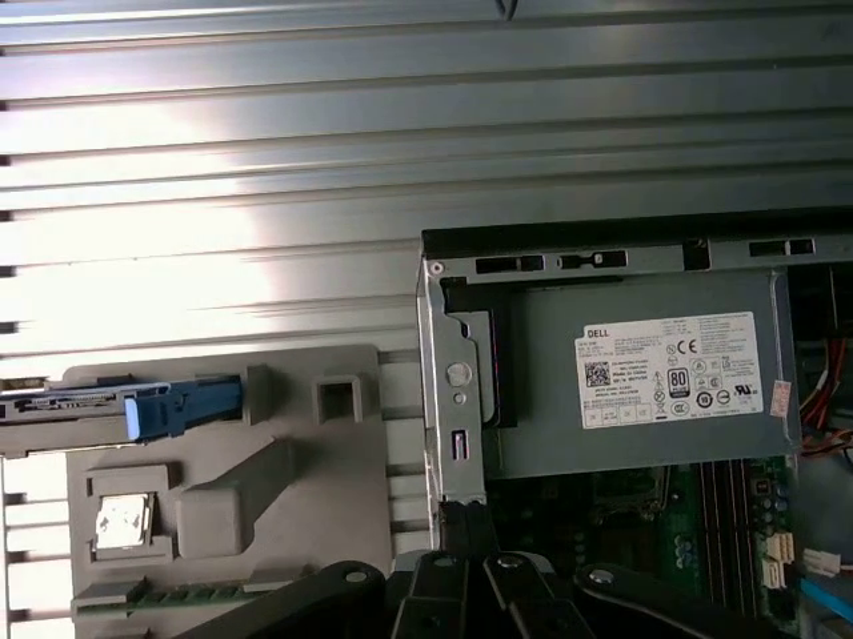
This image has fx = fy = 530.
[request] Check the length of the grey power supply. (Unit: cm)
[reply] 11.9 cm
[request] Width of the grey power supply please. (Unit: cm)
[reply] 7.7 cm
[request] Which is closer to the camera if you compare the disk and the grey holder?
[reply] The disk
